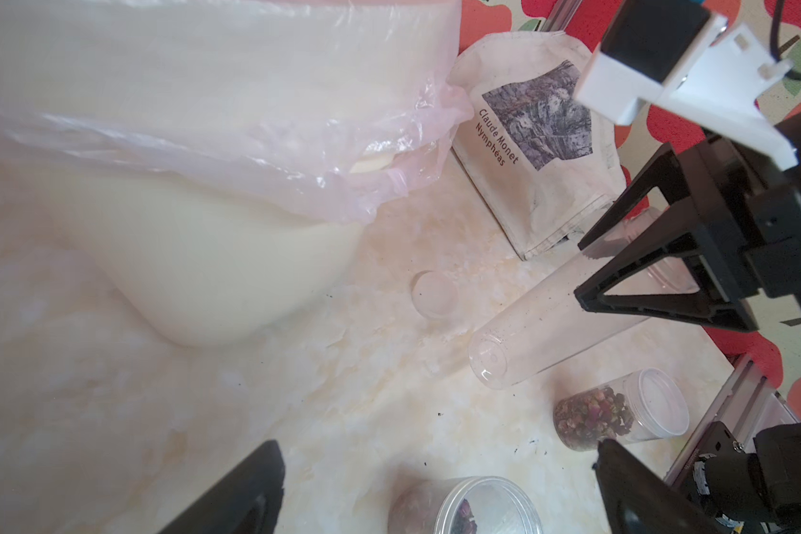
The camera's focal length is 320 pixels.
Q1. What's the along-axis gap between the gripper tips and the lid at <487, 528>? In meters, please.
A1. ~0.044 metres

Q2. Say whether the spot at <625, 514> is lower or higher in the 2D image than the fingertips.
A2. lower

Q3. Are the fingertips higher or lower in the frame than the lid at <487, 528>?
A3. higher

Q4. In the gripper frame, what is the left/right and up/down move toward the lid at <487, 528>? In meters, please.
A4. right 0.028 metres, down 0.128 metres

